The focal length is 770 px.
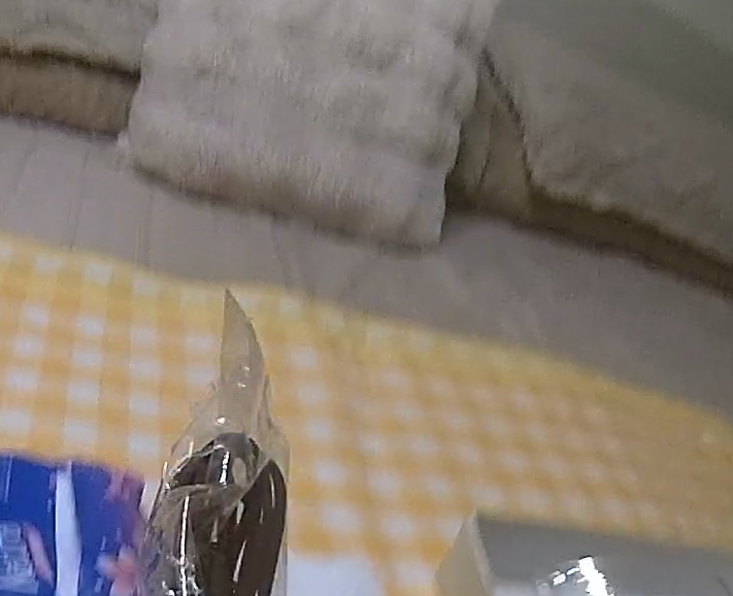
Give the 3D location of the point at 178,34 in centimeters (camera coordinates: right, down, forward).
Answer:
(-18.1, -28.9, 77.5)

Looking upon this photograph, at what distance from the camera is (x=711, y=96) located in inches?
57.02

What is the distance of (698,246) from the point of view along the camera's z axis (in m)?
1.137

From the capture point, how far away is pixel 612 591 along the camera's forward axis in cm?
45.1

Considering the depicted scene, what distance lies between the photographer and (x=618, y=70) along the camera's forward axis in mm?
1377

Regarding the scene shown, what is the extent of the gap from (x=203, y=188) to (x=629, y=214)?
0.619 m

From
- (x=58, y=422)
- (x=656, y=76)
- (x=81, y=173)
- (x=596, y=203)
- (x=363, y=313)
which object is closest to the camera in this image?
(x=58, y=422)

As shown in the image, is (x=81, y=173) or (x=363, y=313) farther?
(x=81, y=173)

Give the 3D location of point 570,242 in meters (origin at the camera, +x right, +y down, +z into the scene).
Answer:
(0.294, -0.091, 1.093)

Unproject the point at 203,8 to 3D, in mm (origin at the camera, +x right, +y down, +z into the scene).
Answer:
(-153, -315, 769)

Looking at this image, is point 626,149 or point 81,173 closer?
point 81,173

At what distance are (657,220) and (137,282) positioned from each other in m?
0.800

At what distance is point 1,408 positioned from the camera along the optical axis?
1.317ft

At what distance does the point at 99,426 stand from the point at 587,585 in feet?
1.023

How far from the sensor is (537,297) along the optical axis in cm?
85.5

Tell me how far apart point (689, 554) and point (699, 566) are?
0.058 feet

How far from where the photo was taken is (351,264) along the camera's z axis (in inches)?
29.78

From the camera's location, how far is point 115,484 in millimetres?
317

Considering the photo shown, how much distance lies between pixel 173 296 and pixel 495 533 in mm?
309

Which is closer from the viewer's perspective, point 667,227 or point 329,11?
point 329,11

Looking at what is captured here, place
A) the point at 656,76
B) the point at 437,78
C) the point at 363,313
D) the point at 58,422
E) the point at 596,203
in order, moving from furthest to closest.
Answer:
1. the point at 656,76
2. the point at 596,203
3. the point at 437,78
4. the point at 363,313
5. the point at 58,422

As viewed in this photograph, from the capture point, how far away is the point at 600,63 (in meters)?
1.339

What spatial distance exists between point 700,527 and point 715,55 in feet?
3.811
